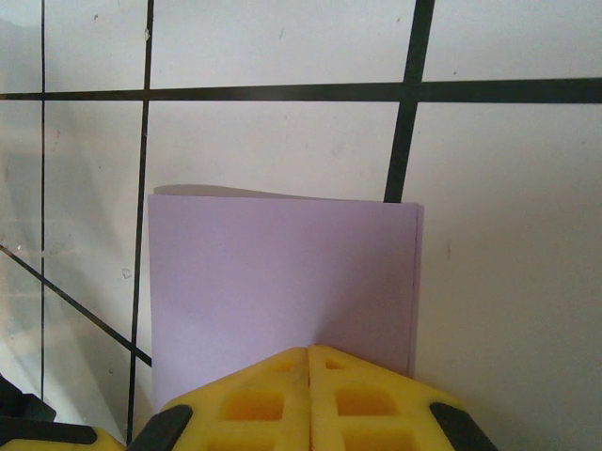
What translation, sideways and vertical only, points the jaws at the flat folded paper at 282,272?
To line the gripper up with the flat folded paper at 282,272, it should move 0.7 centimeters to the left and 1.8 centimeters up.
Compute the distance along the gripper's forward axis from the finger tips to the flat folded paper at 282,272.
Projected onto the approach axis, the distance from the fingertips to the flat folded paper at 282,272 comes to 1.5 centimeters.
